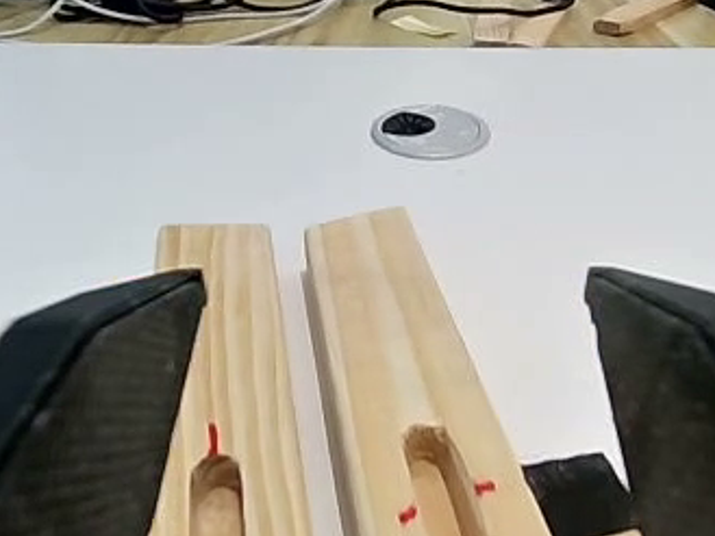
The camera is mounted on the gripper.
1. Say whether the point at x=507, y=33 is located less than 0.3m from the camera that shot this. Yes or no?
No.
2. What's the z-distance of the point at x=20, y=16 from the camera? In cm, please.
Roughly 50.6cm.
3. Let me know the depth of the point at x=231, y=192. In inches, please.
10.9in or so.
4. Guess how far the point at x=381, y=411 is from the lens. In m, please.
Around 0.156m.
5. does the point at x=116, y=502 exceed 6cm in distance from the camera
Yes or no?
Yes.
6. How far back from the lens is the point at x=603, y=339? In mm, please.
It's 95mm away.
